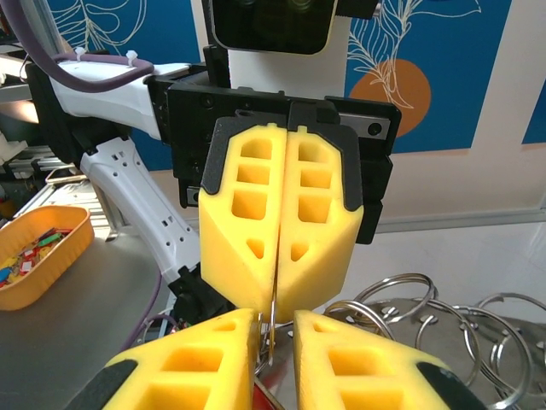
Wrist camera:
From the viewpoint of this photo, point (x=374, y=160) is 0.155m away.
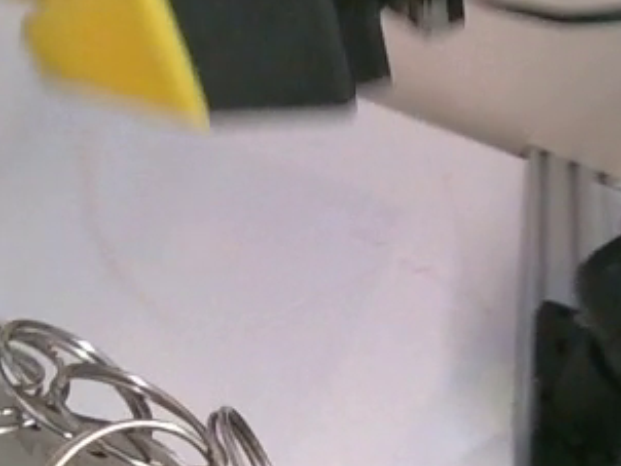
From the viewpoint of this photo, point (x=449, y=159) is 0.693m away.
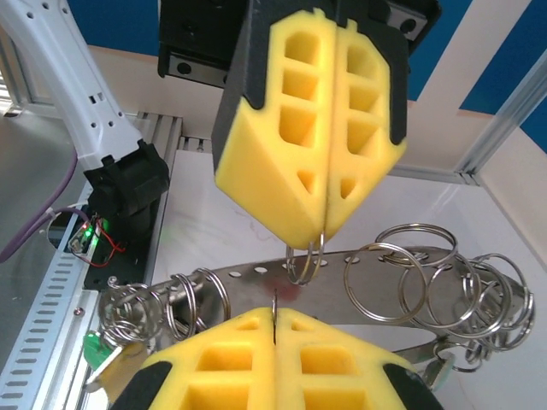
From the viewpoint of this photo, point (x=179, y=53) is 0.132m away.
